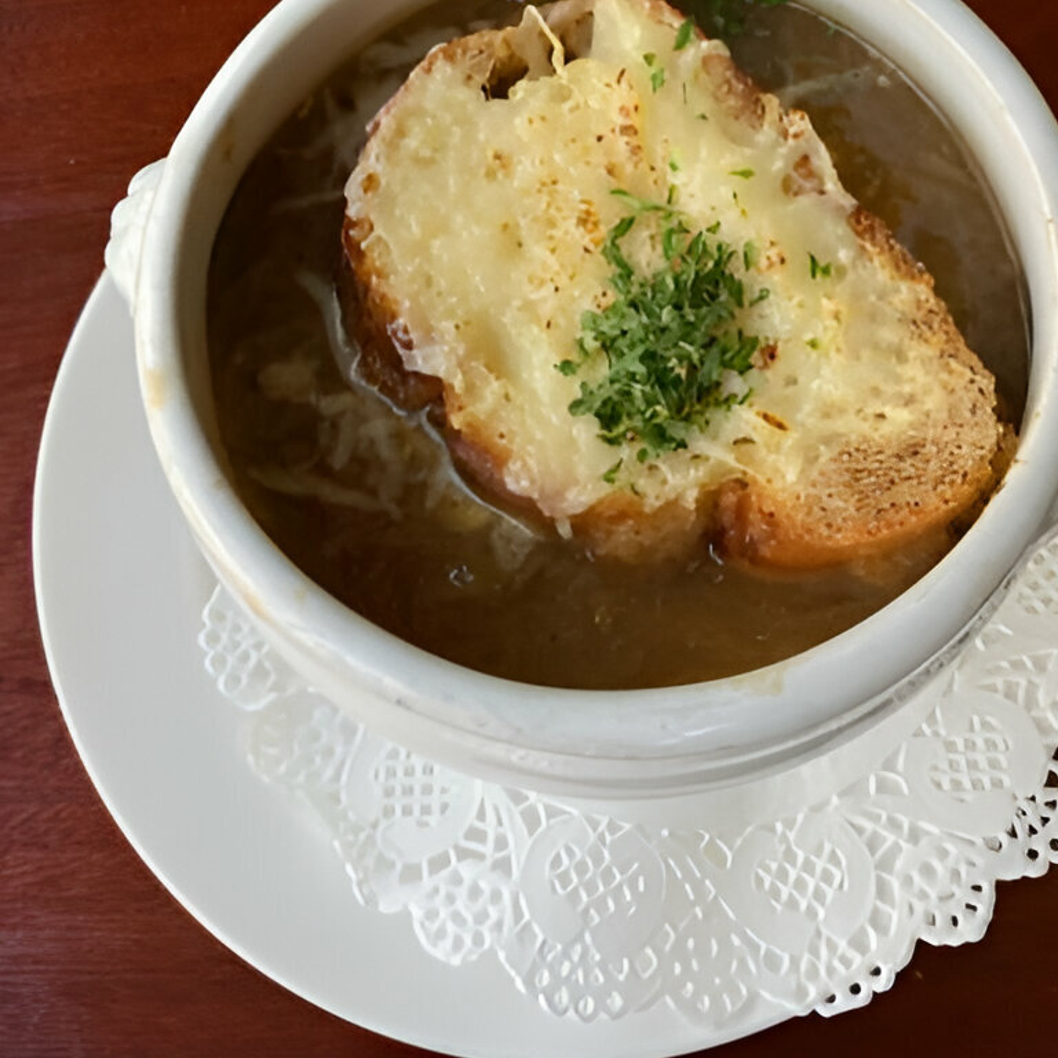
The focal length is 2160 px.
- spatial distance the toasted bread slice at (612,309) to the spot at pixel (262,62): 6 cm
- the white saucer plate distance from lens: 34 cm
- distance from camera to the white paper doily: 32 cm
- the toasted bread slice distance from viewpoint: 30 cm
- est. distance the white paper doily at (781,853) to the white saucer plate at (210,777): 9 cm
- camera depth of the spot at pixel (559,499): 29 cm
